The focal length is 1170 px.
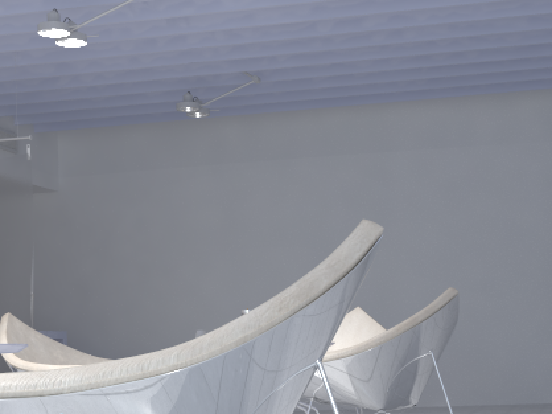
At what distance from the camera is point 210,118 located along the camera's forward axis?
1028 centimetres

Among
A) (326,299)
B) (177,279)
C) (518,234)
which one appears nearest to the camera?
(326,299)

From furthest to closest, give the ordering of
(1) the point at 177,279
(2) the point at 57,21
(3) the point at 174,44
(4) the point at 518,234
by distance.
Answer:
(1) the point at 177,279
(4) the point at 518,234
(3) the point at 174,44
(2) the point at 57,21

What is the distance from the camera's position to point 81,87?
8974 mm

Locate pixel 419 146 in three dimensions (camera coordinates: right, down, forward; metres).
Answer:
(1.19, -0.50, 9.77)

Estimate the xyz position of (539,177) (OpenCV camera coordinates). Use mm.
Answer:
(2140, -236, 9469)

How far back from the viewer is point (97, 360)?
6.40 metres

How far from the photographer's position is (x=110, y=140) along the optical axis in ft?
34.5

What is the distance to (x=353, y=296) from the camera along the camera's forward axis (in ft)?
7.98

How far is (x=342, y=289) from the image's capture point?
2.31 m

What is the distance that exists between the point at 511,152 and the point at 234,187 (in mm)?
2372

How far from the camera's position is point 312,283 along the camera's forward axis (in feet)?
7.32

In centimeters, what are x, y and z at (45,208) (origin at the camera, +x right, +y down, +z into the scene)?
(-205, 2, 1060)

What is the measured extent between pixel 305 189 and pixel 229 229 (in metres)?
0.75

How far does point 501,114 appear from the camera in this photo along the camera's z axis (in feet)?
31.5

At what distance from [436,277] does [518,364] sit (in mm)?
979

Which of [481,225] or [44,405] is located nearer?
[44,405]

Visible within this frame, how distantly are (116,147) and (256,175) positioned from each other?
4.30 ft

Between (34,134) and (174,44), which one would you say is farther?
(34,134)

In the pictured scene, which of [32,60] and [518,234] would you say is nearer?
[32,60]

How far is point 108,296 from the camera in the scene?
1034 cm

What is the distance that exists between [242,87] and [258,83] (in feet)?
0.42

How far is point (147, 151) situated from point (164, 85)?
66.3 inches
